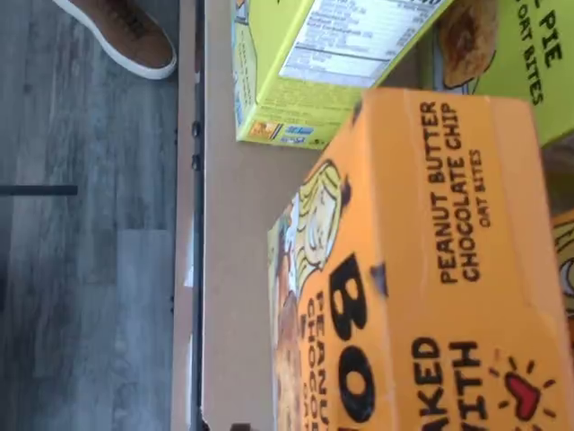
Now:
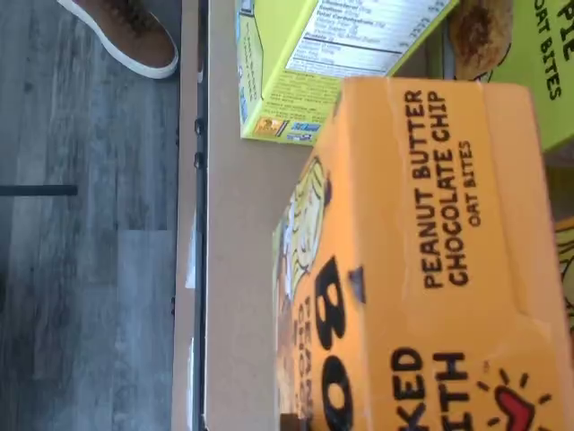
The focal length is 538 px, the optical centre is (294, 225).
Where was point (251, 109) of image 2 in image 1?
[246, 112]
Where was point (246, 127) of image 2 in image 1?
[241, 130]
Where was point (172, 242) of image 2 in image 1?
[171, 242]
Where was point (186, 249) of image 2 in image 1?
[185, 248]
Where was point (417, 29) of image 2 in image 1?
[403, 38]
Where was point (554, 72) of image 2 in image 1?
[537, 78]
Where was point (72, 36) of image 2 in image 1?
[71, 38]
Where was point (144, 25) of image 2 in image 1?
[143, 27]
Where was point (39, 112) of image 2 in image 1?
[38, 113]
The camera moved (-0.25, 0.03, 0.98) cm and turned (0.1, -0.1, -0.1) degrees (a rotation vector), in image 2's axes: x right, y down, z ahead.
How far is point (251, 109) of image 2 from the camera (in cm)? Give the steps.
Same point in image 1: (246, 112)
Lens distortion: small
Corrected for the turn = (246, 112) rotated by (-0.1, 0.1, 0.1) degrees = (247, 113)
Shift in x = 247 - 251 = -4 px, too small to triangulate
Depth by eye ~ 25.5 cm
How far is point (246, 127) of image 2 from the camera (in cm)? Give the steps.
Same point in image 1: (241, 130)
Lens distortion: small
Corrected for the turn = (241, 130) rotated by (-0.1, 0.1, 0.1) degrees = (242, 131)
Shift in x = 242 - 246 = -4 px, too small to triangulate
Depth by eye ~ 26.8 cm
